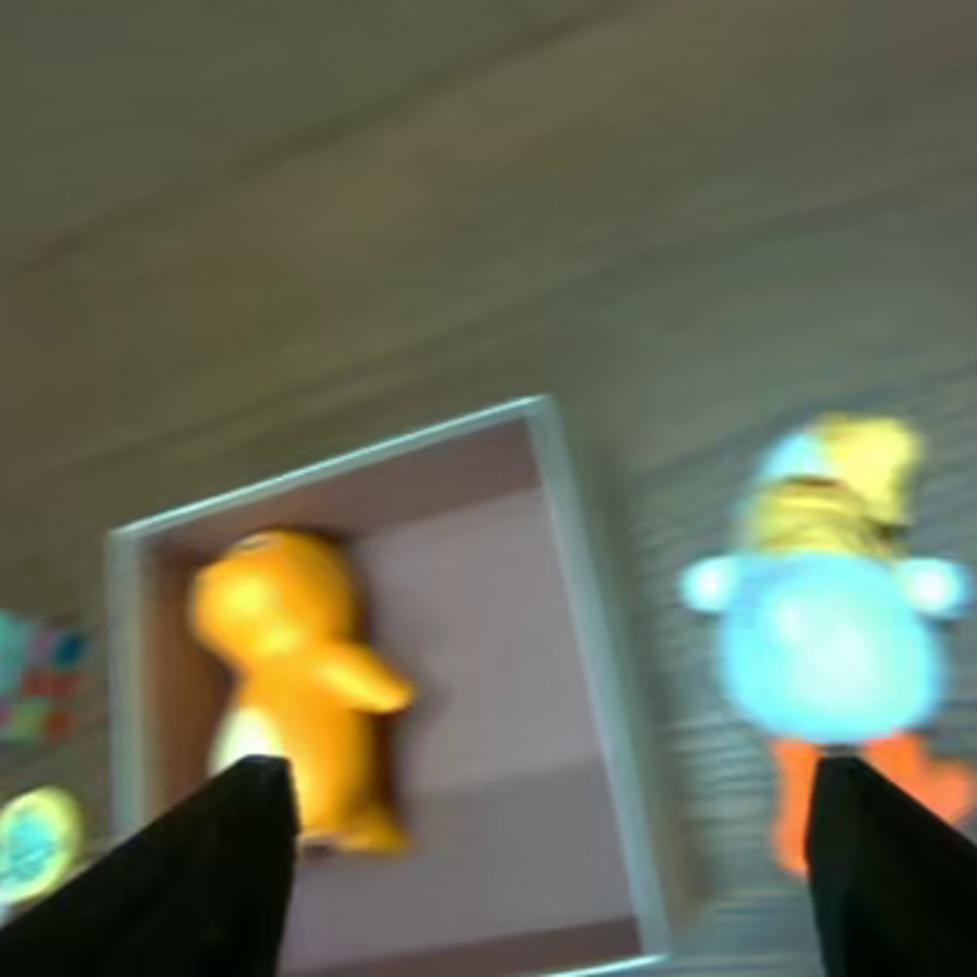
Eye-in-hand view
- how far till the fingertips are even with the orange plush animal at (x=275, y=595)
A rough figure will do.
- 25 centimeters.
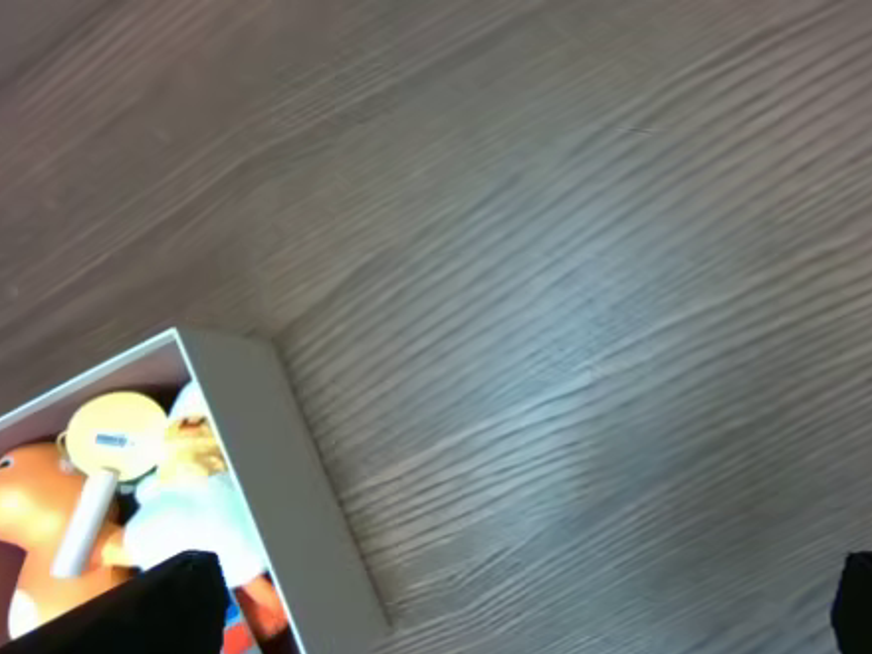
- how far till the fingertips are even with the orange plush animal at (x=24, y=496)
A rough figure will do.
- 22 centimeters.
